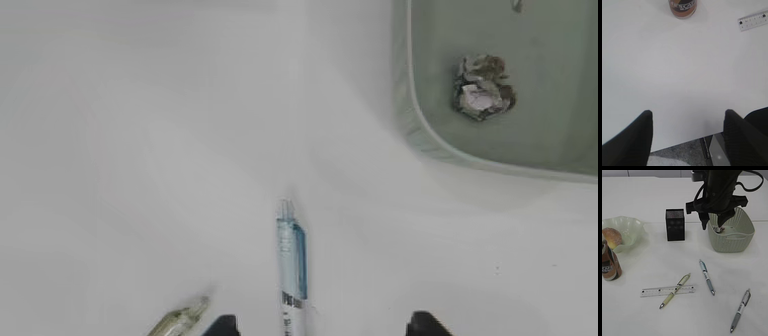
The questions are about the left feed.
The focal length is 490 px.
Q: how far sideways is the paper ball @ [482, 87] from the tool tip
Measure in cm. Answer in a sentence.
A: The lateral offset of the paper ball @ [482, 87] from the gripper fingertips is 9.1 cm right.
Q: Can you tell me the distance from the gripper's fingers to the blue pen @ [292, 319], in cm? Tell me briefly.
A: The blue pen @ [292, 319] sits 16.9 cm from the gripper's fingertips.
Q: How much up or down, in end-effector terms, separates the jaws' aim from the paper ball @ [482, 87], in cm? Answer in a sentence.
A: In the gripper frame, the vertical correction needed to align with the paper ball @ [482, 87] is 2.8 cm up.
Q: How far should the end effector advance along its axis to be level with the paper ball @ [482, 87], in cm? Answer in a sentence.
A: In the gripper's forward direction, the gap from the tips to the paper ball @ [482, 87] measures 17.4 cm.
